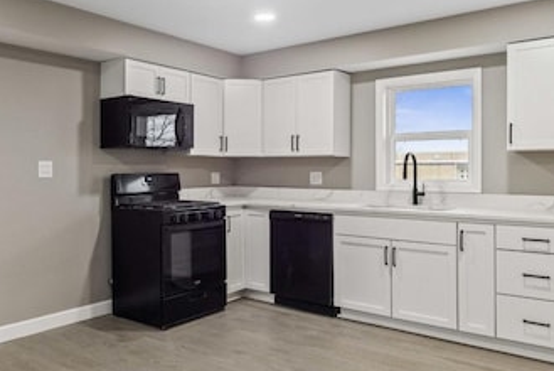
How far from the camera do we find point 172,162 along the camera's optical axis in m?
5.15

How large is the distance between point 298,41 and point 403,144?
4.35ft

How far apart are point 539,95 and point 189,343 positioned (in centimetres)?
299

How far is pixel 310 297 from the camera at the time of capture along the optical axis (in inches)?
189

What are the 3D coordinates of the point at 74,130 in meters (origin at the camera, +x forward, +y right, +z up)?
(4.24, -1.63, 0.44)

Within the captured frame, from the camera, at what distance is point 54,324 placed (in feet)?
13.2

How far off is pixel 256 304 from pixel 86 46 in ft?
8.89

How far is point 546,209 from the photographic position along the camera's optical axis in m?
4.28

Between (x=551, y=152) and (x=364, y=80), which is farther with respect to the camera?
(x=364, y=80)

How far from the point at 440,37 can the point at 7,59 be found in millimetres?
3254

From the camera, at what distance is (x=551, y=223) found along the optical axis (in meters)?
3.76

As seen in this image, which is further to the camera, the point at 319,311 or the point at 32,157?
the point at 319,311

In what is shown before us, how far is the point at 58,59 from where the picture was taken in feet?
13.6

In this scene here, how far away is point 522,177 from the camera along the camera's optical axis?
4401 mm

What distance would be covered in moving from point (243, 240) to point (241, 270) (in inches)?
11.5

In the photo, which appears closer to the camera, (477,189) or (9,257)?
(9,257)

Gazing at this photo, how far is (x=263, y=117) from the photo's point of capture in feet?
18.0

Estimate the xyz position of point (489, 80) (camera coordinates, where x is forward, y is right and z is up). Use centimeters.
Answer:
(459, 162, 81)

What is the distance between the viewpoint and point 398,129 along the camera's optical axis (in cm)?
508

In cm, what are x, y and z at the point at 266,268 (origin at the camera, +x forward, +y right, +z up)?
(509, -11, -78)

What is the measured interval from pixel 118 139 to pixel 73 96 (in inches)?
19.4
